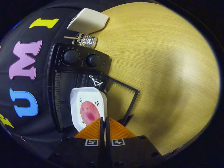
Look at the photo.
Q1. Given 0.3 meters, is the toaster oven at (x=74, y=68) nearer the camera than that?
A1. Yep.

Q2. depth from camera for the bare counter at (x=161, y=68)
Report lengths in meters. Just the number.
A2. 0.153

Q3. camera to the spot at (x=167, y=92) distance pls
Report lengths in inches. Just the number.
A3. 5.7

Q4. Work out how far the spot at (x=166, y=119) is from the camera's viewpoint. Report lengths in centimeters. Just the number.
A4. 13.7

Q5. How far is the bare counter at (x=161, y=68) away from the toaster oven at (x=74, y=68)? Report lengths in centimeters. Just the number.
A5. 20.4

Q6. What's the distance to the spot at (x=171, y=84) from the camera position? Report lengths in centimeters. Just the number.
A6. 13.8

